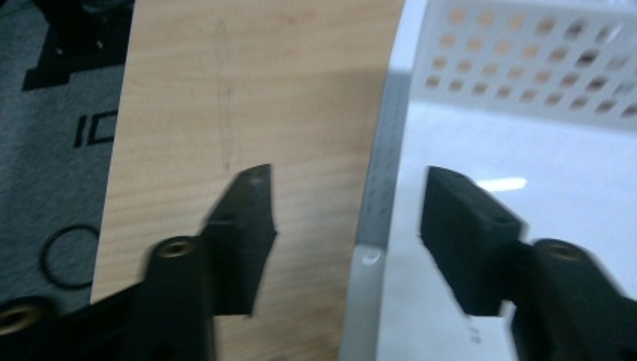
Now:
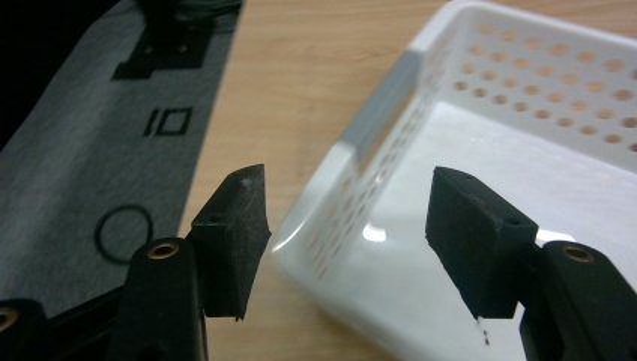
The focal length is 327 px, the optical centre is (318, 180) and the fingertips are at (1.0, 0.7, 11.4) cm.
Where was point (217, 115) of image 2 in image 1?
[123, 114]
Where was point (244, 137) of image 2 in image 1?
[158, 135]
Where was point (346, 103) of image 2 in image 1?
[267, 79]
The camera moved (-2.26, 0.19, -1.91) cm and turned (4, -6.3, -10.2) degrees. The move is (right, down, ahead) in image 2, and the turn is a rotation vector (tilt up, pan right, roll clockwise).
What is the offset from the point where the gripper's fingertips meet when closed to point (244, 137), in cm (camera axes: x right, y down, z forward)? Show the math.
In image 1: (158, 135)
Lens distortion: small
Corrected for the turn = (158, 135) rotated by (-4, 6.3, 10.2) degrees = (209, 136)
Shift in x = 209 - 244 = -35 px
Pixels from centre = 209 - 318 = -109 px
Depth = (focal length * move right - pixels from centre * move ahead) / shift = (327 * (-2.26) - (-109) * (-1.91)) / (-35) = (-739.02 - 208.19) / (-35) = -947.21 / (-35) = 27.1 cm
Right of the camera = (x - centre x) * depth / focal length = (244 - 318) * 27.1 / 327 = -6.1 cm
Down from the camera = (y - centre y) * depth / focal length = (137 - 180) * 27.1 / 327 = -3.6 cm
Offset = (right, down, depth) - fingertips = (-6.1, -3.6, 27.1) - (1.0, 0.7, 11.4) = (-7.1, -4.3, 15.7) cm
Between the fingers? no
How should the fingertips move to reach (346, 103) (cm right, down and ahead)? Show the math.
In image 1: (267, 79)
Lens distortion: small
Corrected for the turn = (267, 79) rotated by (-4, 6.3, 10.2) degrees = (320, 100)
Shift in x = 320 - 346 = -26 px
Pixels from centre = 320 - 318 = 2 px
Depth = (focal length * move right - pixels from centre * move ahead) / shift = (327 * (-2.26) - 2 * (-1.91)) / (-26) = (-739.02 - (-3.82)) / (-26) = -735.2 / (-26) = 28.3 cm
Right of the camera = (x - centre x) * depth / focal length = (346 - 318) * 28.3 / 327 = 2.4 cm
Down from the camera = (y - centre y) * depth / focal length = (103 - 180) * 28.3 / 327 = -6.7 cm
Offset = (right, down, depth) - fingertips = (2.4, -6.7, 28.3) - (1.0, 0.7, 11.4) = (1.4, -7.4, 16.9) cm
Between the fingers? no
